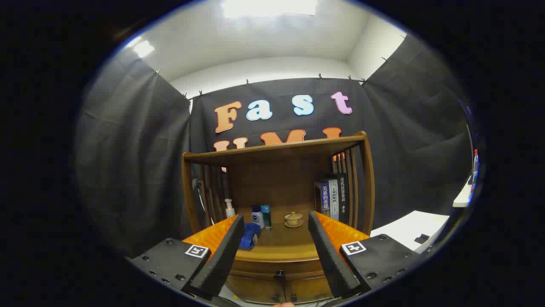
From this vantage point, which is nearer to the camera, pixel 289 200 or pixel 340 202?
pixel 340 202

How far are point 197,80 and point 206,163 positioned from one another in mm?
2091

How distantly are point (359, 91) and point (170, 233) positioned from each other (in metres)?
2.419

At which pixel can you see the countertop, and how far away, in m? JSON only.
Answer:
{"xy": [281, 245], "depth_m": 0.463}

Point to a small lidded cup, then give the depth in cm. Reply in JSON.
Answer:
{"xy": [294, 219], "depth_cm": 62.5}

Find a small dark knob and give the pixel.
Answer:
(279,275)

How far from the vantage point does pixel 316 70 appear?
60.36 inches

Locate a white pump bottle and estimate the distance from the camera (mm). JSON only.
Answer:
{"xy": [230, 209], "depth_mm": 638}

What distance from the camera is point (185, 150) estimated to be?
3.997ft

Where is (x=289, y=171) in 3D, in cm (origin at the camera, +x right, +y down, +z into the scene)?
(7.3, 7.8, 75.7)

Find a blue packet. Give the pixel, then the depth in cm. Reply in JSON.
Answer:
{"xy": [249, 236], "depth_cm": 46.1}

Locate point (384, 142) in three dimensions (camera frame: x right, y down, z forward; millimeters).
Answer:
(1071, -187, 1068)

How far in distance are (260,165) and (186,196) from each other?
1.476 feet

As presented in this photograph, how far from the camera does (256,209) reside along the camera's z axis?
66.9 cm

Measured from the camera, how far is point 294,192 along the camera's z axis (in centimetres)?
73.8

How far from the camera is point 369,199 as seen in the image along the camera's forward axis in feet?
1.200

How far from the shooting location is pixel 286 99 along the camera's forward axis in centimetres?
125.0

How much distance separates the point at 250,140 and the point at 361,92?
4.475ft

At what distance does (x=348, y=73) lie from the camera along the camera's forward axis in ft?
4.916

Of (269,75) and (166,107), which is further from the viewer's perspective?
(269,75)

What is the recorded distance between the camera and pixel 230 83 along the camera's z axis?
155.1cm

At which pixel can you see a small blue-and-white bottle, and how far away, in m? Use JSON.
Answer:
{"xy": [256, 216], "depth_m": 0.650}

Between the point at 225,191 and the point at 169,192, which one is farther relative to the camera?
the point at 169,192
